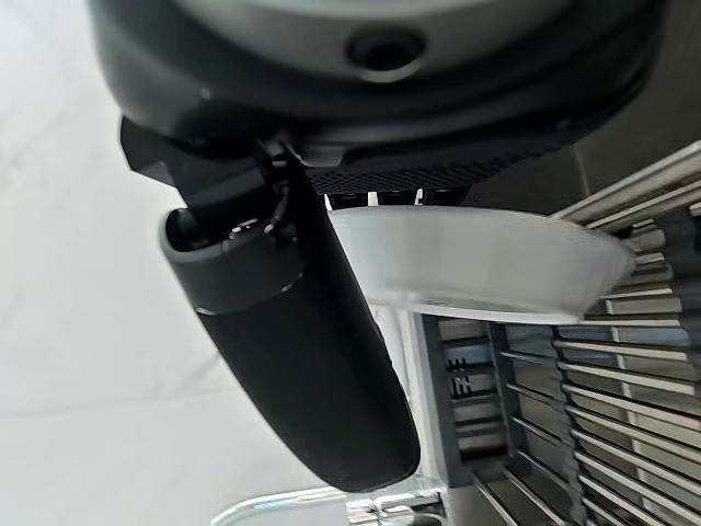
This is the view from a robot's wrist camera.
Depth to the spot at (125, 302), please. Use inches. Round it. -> It's 18 inches away.
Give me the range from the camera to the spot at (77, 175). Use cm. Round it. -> 48 centimetres.
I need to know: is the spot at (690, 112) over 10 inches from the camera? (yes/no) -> No.
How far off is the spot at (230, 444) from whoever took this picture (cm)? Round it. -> 46 centimetres from the camera.
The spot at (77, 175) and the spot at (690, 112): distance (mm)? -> About 645 millimetres, straight-line.
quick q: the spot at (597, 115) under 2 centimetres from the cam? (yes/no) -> No.
